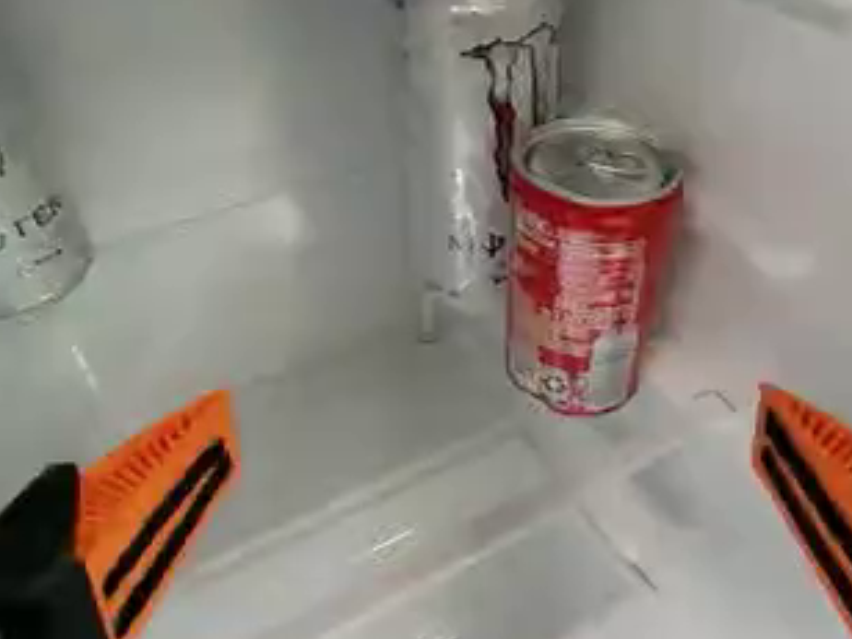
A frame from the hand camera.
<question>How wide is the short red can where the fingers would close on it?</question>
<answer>Around 5cm.</answer>
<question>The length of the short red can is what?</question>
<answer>Around 11cm.</answer>
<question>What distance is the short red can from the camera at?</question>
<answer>Around 21cm.</answer>
